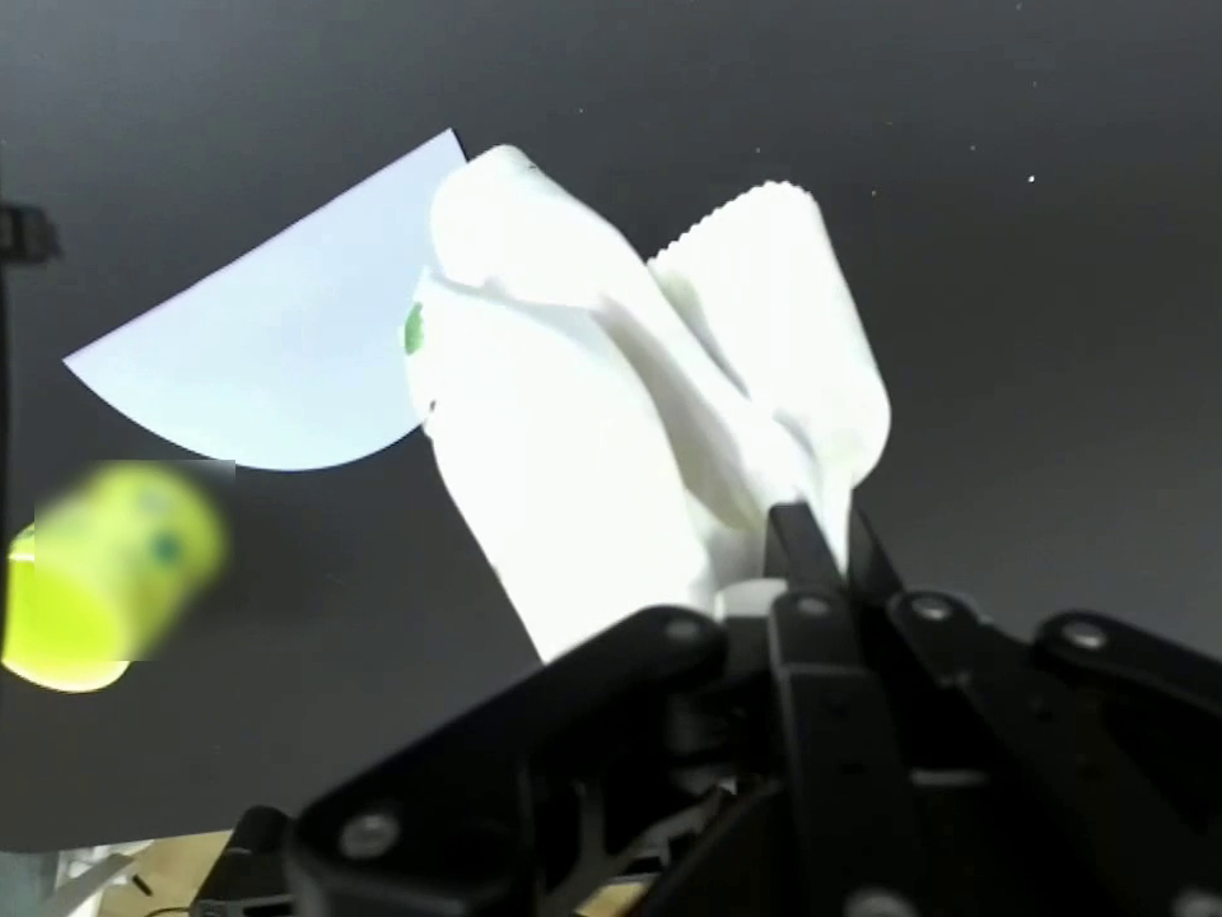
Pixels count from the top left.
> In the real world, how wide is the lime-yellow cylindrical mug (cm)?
Roughly 8.7 cm.
